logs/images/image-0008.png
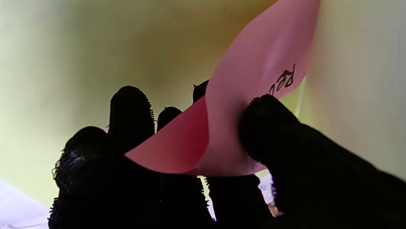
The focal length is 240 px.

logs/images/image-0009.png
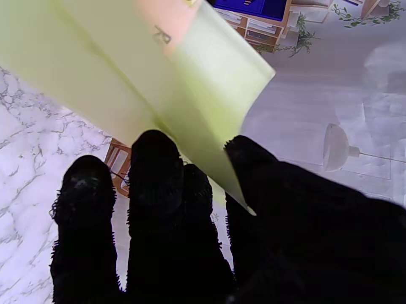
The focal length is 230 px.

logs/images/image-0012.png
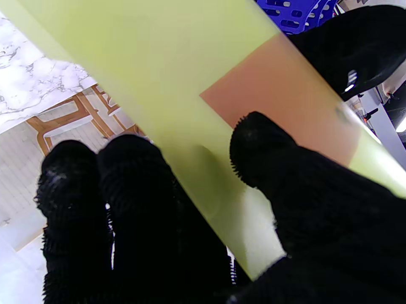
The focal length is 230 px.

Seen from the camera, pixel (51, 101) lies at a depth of 401 millimeters.
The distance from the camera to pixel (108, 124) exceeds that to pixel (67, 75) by 283 millimeters.
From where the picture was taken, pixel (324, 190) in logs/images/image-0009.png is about 59 millimeters away.
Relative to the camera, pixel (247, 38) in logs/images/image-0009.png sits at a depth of 837 millimeters.
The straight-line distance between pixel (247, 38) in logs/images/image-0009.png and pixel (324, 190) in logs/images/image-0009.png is 894 millimeters.
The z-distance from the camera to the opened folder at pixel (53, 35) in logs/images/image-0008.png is 96 millimeters.
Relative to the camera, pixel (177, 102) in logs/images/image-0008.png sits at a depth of 155 millimeters.
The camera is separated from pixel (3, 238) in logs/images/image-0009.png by 310 millimeters.
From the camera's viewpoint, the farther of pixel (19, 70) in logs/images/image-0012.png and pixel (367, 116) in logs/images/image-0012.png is pixel (367, 116) in logs/images/image-0012.png.
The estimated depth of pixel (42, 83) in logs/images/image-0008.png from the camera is 106 millimeters.
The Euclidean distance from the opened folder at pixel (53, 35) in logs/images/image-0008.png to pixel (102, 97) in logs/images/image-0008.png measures 39 millimeters.
